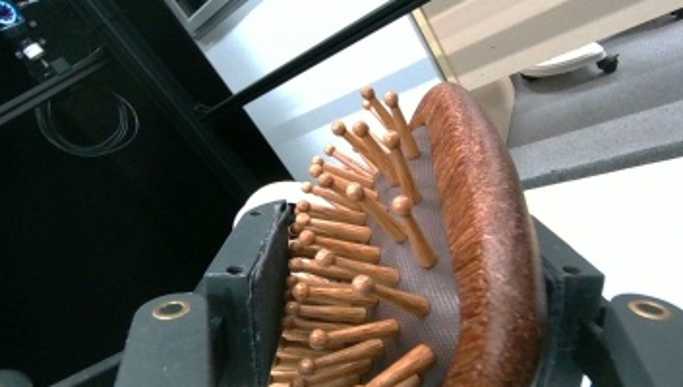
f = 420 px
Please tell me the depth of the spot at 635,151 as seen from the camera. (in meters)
The depth is 1.17 meters.
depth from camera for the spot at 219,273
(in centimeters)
It's roughly 8 centimeters from the lens.
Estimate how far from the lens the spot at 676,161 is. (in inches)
I'd say 12 inches.
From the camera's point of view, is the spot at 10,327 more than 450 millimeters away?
Yes
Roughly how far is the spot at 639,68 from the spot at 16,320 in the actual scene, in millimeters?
approx 2079 millimeters
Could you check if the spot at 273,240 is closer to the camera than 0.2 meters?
Yes
